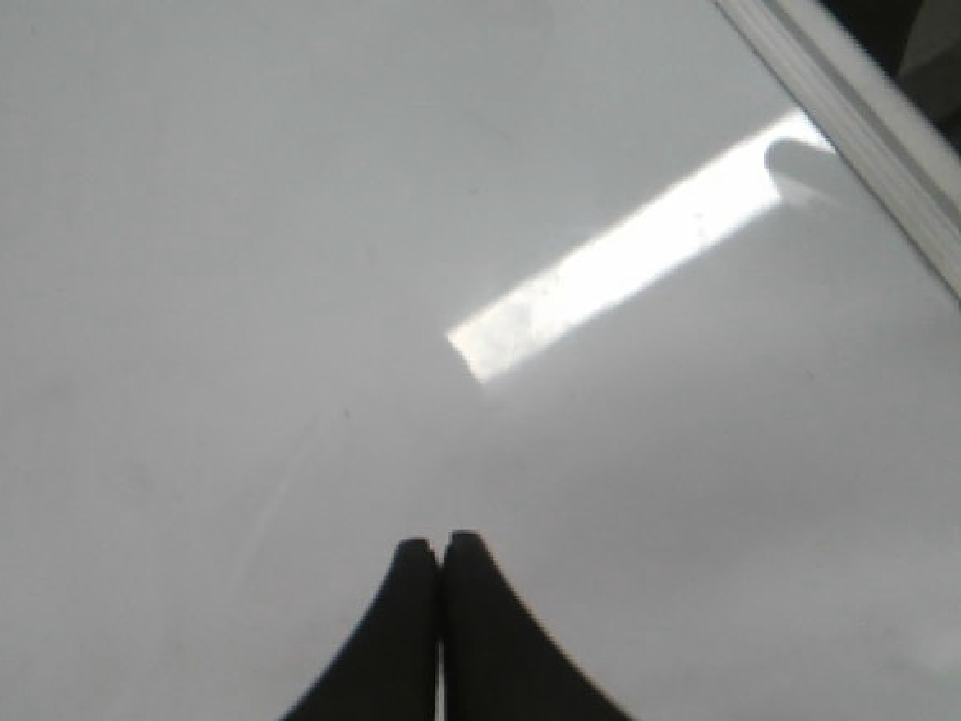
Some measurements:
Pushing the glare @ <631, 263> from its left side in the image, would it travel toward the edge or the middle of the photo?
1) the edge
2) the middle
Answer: 1) the edge
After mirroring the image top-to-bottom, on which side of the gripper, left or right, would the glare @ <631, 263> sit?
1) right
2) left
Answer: 1) right
